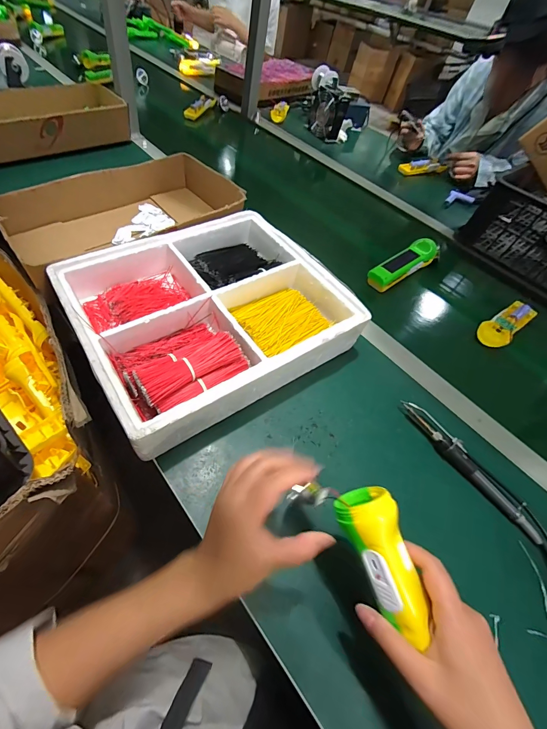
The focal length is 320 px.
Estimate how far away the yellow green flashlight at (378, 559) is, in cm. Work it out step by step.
Endpoints: (351, 490), (427, 648)
Actual span ≈ 15.3 cm
Span in the image = √((427 - 351)² + (648 - 490)²) = 175 px
Depth = focal length × actual span / span in the image = 320 × 15.3 / 175 = 28.0 cm
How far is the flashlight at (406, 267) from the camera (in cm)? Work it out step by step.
Endpoints: (369, 286), (436, 243)
Actual span ≈ 16.4 cm
Span in the image = √((436 - 369)² + (286 - 243)²) = 80 px
Depth = focal length × actual span / span in the image = 320 × 16.4 / 80 = 65.6 cm
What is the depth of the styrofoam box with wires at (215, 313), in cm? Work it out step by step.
Endpoints: (110, 407), (342, 282)
Actual span ≈ 41.3 cm
Span in the image = √((342 - 110)² + (407 - 282)²) = 264 px
Depth = focal length × actual span / span in the image = 320 × 41.3 / 264 = 50.1 cm
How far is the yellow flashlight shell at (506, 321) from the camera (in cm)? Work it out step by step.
Endpoints: (479, 343), (533, 308)
Actual span ≈ 12.1 cm
Span in the image = √((533 - 479)² + (343 - 308)²) = 64 px
Depth = focal length × actual span / span in the image = 320 × 12.1 / 64 = 60.5 cm
